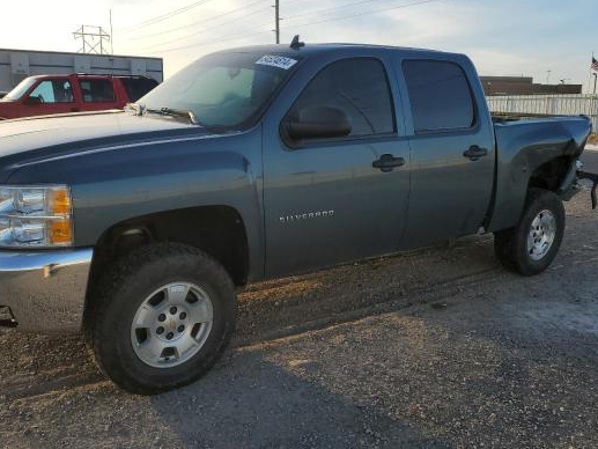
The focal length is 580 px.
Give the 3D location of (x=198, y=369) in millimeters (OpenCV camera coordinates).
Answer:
(-576, 831, 3326)

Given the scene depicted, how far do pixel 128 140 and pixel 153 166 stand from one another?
0.84 feet

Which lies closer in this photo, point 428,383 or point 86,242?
point 86,242

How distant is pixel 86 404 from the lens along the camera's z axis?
3.10m

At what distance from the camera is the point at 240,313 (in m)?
4.46

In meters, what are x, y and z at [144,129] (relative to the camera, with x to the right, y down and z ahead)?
(-0.91, -0.56, 3.40)

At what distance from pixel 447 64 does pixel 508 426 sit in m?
2.88

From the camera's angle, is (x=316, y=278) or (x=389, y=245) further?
(x=316, y=278)

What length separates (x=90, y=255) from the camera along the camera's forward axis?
286cm

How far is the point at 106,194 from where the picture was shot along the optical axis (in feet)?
9.43

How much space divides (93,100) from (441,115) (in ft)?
33.8

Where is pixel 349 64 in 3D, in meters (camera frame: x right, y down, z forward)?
(0.35, -1.10, 4.02)

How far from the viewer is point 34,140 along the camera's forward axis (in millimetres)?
3085

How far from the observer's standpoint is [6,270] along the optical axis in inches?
106

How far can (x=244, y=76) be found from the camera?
3.96 metres

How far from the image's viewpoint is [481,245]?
6.58m

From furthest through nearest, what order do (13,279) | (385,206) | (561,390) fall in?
1. (385,206)
2. (561,390)
3. (13,279)

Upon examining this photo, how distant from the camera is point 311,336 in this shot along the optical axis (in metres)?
4.05

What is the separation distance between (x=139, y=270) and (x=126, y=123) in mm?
1116

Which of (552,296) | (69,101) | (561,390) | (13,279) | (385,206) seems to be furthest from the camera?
(69,101)

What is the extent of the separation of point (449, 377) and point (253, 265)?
1.35 metres

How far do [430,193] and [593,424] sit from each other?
74.5 inches

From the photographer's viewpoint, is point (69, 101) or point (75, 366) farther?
point (69, 101)
